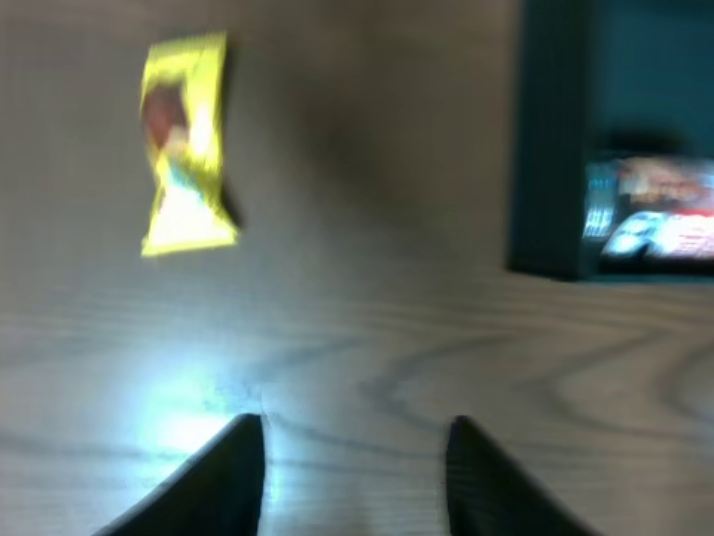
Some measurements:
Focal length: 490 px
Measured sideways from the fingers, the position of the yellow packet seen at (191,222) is 9 cm left.
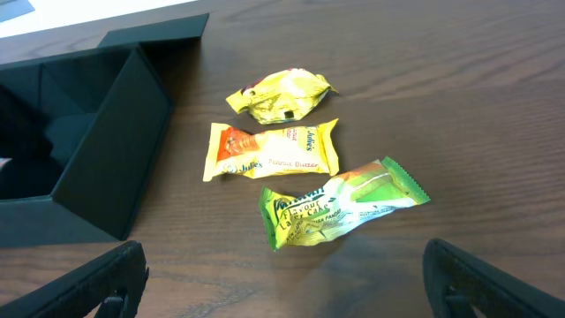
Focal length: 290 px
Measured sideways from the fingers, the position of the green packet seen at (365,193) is 6 cm right.
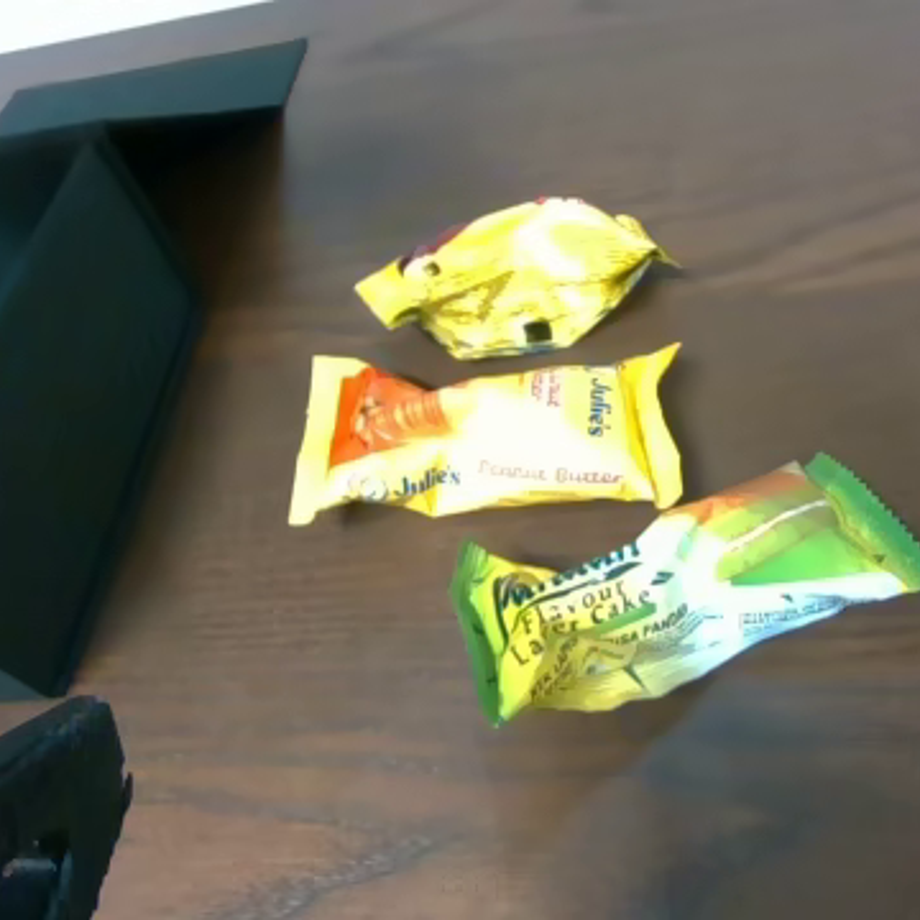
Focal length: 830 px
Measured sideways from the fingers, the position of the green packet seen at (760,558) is 6 cm right.
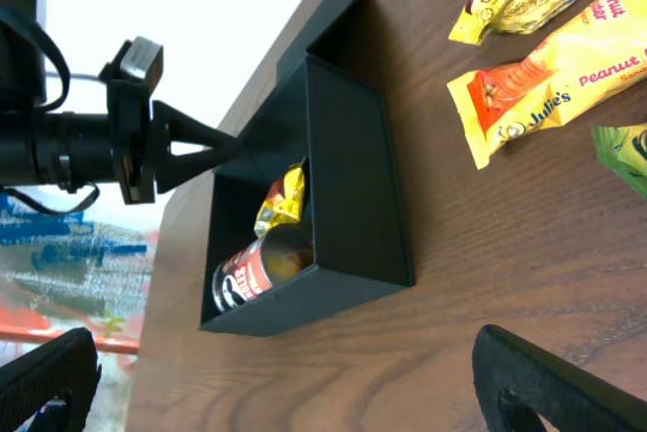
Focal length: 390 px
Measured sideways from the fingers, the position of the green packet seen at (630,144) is 13 cm right.
